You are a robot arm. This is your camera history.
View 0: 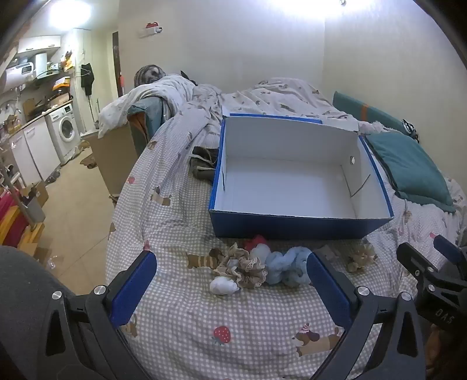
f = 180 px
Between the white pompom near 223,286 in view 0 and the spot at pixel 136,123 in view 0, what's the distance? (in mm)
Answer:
542mm
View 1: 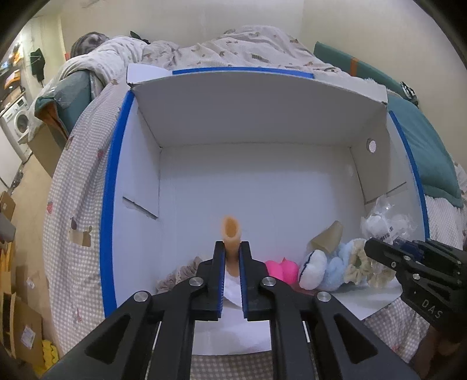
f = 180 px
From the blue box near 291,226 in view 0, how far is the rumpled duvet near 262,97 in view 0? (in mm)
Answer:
1163mm
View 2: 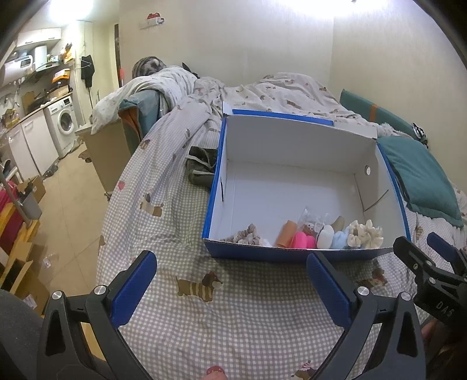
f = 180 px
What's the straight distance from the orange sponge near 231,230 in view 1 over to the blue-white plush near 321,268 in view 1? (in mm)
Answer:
112mm
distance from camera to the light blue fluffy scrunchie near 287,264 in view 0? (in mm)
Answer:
235mm
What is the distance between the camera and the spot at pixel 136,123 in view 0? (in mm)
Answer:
490mm
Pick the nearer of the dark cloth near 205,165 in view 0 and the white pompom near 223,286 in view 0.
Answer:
the white pompom
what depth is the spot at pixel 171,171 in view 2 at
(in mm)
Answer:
438mm
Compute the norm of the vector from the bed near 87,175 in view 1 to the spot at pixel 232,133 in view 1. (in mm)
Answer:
267mm
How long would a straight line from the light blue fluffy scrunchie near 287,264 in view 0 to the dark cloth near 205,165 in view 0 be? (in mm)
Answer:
348mm
